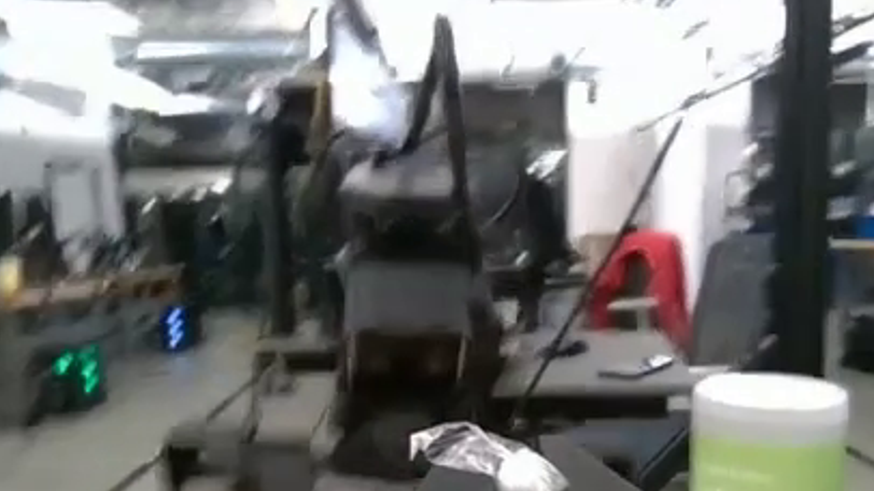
Which side would I find the pale green label on relative to my fingers, left or right?
A. left
B. right
B.

Along the approach direction, how far is the pale green label past the fingertips?
A. 0.325 meters
B. 0.228 meters
A.

